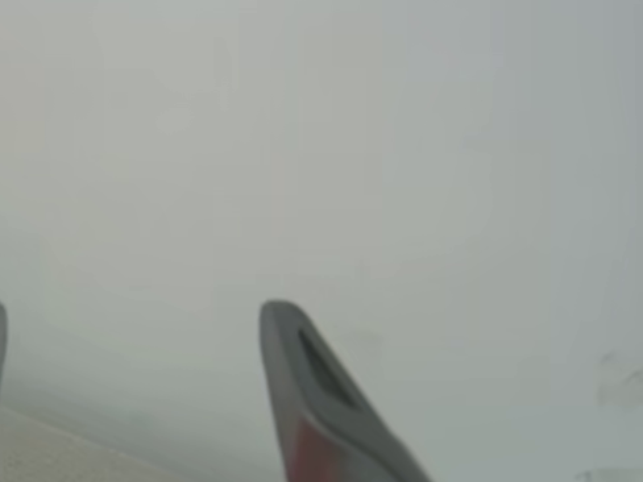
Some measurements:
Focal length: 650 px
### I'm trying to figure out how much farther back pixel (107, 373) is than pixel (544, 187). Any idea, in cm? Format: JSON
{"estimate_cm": 6.9}

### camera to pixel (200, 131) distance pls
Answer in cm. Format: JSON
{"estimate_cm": 44.3}

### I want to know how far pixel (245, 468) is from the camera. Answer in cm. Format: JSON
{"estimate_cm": 56.5}

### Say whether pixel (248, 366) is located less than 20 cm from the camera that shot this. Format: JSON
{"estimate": false}

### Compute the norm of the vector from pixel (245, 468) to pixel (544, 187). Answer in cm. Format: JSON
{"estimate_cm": 32.3}

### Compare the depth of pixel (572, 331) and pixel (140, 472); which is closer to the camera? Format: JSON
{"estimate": "pixel (140, 472)"}

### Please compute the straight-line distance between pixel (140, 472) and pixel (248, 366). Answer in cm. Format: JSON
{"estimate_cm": 14.9}

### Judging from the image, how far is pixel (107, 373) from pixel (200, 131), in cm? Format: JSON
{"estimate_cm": 23.1}

